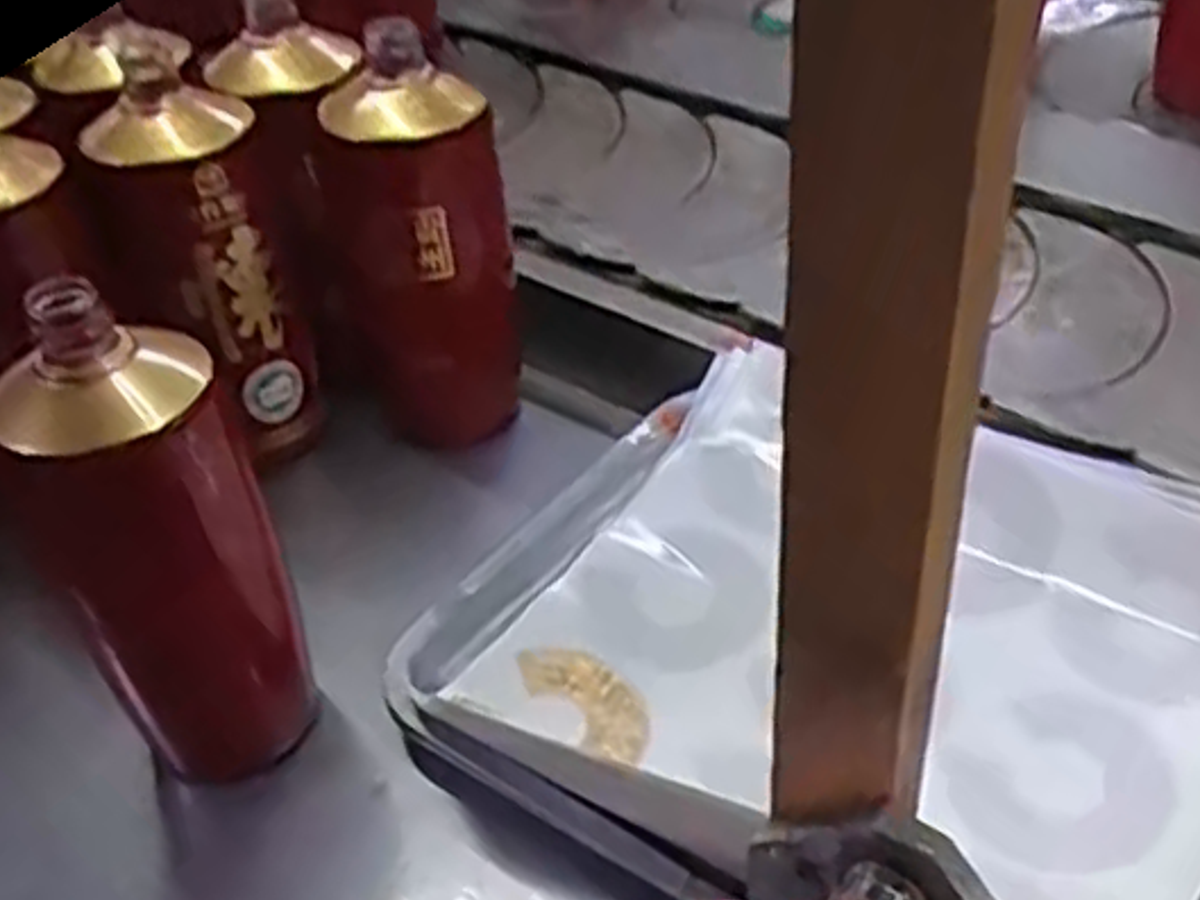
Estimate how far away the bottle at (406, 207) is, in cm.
67.5
